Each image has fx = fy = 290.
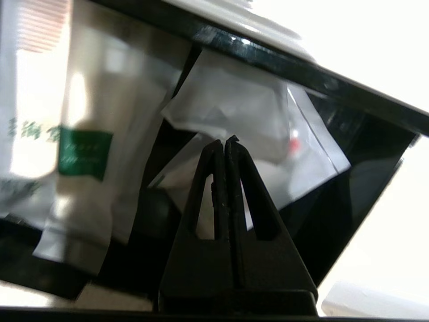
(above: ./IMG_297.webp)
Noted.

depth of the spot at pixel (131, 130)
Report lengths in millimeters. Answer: About 149 millimeters.
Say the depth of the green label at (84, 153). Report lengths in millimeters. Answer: About 147 millimeters.
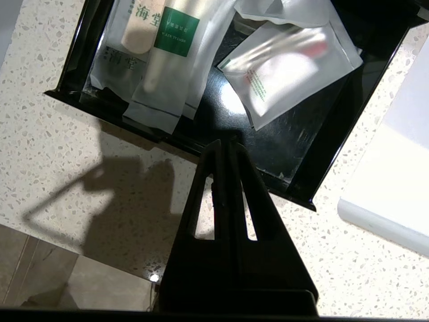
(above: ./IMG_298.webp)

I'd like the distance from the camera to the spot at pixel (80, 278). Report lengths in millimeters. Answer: About 1198 millimeters.
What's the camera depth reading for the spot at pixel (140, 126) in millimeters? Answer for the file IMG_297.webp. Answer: About 150 millimeters.
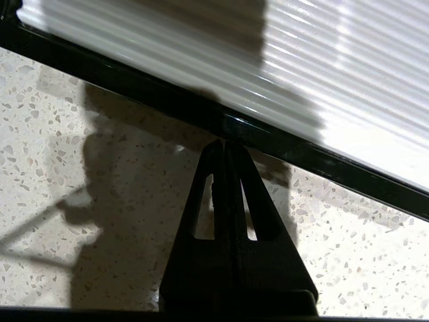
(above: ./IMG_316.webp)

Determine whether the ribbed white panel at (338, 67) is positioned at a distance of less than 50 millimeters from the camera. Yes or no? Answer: No.
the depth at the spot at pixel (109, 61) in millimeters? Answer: About 89 millimeters.
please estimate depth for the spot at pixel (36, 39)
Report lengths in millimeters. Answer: About 85 millimeters.
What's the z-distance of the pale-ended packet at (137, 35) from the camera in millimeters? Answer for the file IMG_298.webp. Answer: About 209 millimeters.
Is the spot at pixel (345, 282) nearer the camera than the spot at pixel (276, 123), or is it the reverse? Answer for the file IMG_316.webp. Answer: The spot at pixel (276, 123).
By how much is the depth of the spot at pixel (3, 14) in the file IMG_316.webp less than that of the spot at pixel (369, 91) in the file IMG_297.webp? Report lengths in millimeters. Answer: 29 millimeters.
